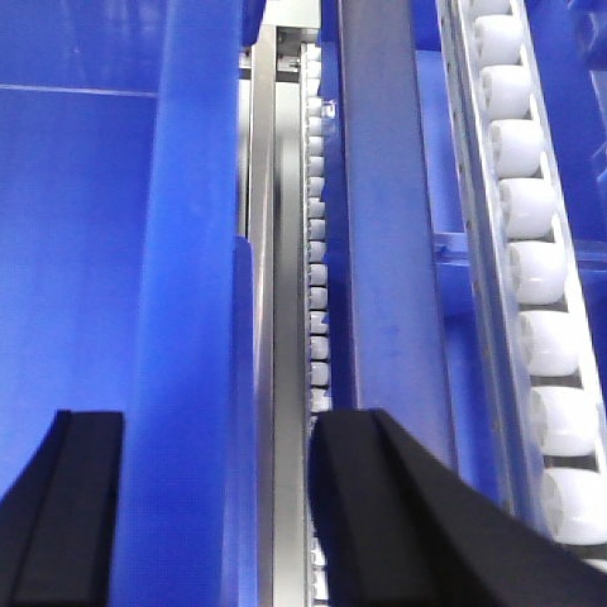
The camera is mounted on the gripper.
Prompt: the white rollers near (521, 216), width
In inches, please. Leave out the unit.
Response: 1.0

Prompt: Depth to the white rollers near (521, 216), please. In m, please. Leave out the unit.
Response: 0.303

